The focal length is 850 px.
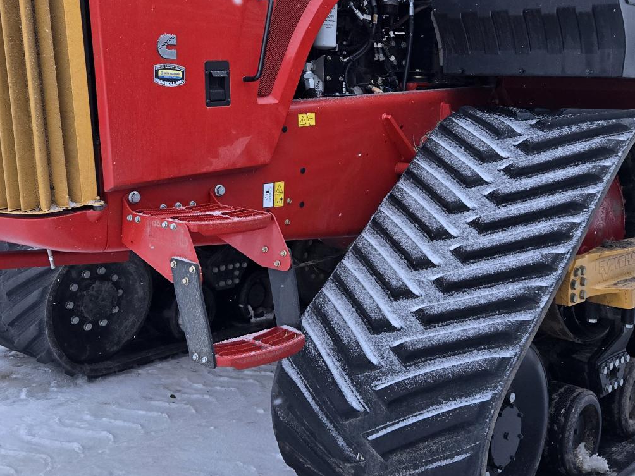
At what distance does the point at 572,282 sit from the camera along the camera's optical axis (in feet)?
9.61

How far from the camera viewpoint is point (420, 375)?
97.1 inches

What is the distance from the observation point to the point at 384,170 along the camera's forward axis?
331cm

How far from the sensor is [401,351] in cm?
253

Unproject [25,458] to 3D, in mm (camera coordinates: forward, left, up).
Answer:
(3512, 1154, -866)

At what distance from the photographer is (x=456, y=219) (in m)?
2.80

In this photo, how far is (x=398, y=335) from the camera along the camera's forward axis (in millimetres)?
2571

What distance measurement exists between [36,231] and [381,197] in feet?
4.45

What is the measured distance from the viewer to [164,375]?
14.6 ft

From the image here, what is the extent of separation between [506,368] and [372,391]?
0.40m

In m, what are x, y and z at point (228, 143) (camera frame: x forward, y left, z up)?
(2.76, 0.29, 0.31)

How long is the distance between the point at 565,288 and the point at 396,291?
0.64 m

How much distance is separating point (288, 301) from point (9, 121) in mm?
1023

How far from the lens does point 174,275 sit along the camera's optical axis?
2.44m

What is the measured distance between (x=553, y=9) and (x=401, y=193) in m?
0.93

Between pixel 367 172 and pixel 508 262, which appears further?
pixel 367 172

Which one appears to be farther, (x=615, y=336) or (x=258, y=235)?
(x=615, y=336)

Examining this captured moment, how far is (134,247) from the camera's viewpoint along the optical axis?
2.60 m

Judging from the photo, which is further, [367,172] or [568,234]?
[367,172]

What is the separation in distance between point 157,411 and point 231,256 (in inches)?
30.4

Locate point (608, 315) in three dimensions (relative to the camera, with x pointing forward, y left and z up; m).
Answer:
(3.28, -1.12, -0.29)
